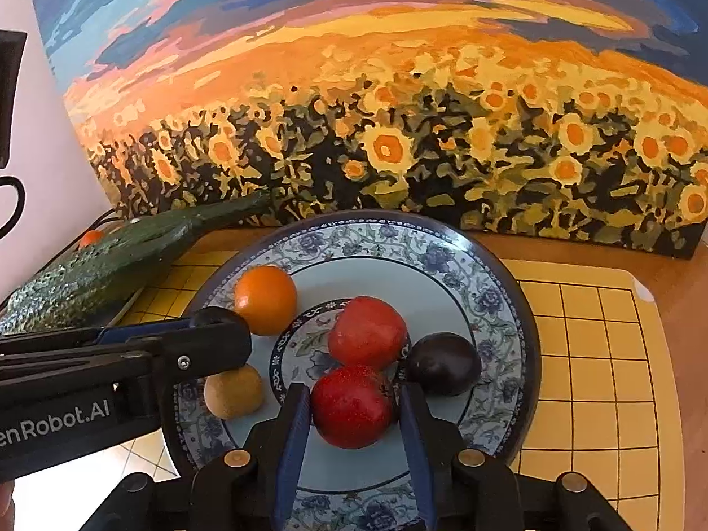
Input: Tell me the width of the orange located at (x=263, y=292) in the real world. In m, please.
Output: Roughly 0.030 m.
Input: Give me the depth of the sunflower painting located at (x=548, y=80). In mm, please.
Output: Roughly 123 mm.
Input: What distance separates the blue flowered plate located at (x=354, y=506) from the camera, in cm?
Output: Roughly 11.3 cm.
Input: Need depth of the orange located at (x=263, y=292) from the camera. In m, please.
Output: Roughly 0.157 m.
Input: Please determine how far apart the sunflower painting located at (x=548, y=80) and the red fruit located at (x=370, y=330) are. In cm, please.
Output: Roughly 14.7 cm.
